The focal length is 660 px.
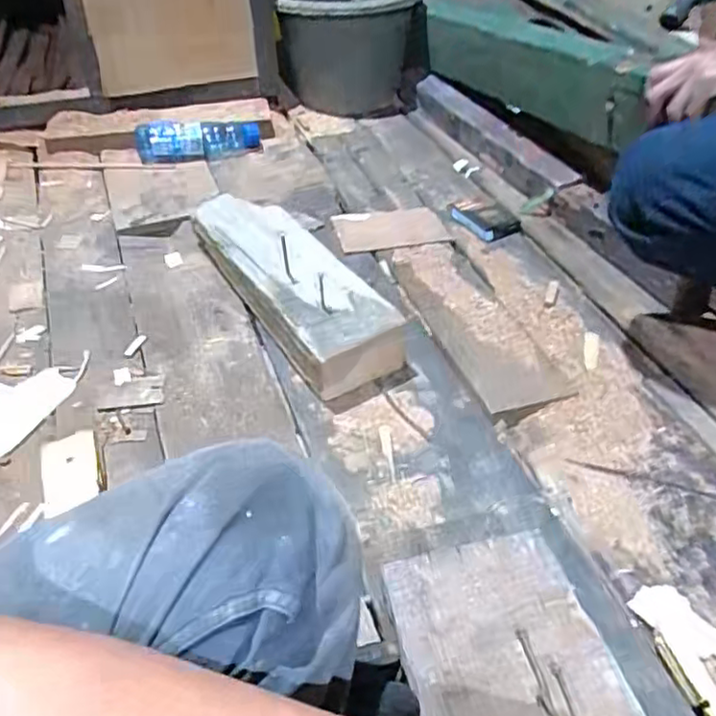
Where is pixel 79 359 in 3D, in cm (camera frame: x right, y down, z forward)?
(-34.7, 0.2, 80.1)

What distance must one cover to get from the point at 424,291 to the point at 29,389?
0.51m

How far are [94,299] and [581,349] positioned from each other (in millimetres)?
646

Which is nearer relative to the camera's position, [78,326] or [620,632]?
[620,632]

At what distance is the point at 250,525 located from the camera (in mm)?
333

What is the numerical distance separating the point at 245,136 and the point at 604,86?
0.66 metres

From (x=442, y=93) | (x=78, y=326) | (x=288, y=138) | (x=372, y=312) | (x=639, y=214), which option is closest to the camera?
(x=639, y=214)

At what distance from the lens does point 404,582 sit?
47.3 centimetres

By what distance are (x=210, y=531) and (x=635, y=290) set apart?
2.269 ft

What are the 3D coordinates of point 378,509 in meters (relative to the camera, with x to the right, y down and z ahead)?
(0.019, 0.143, 0.624)

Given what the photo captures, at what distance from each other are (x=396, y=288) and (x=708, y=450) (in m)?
0.43

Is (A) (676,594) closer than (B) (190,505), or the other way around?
(B) (190,505)

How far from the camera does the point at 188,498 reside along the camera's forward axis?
34.1 centimetres

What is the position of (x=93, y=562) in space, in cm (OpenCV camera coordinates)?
(-13.4, 10.4, 32.6)

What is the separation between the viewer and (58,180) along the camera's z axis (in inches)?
47.10

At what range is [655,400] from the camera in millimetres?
728

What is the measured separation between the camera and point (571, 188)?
96.6 cm

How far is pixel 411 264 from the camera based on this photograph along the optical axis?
0.93m

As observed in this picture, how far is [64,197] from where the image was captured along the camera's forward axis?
1171mm

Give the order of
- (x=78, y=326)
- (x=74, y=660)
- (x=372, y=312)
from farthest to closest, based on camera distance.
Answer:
(x=78, y=326)
(x=372, y=312)
(x=74, y=660)

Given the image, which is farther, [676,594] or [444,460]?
[444,460]

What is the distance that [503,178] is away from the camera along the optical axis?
1.12 m

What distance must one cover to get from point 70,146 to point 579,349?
1033 millimetres
